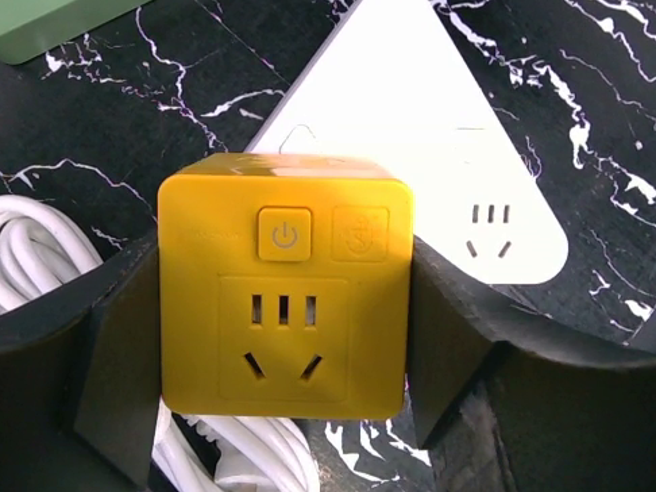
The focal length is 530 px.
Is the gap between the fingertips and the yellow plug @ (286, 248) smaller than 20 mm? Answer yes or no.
no

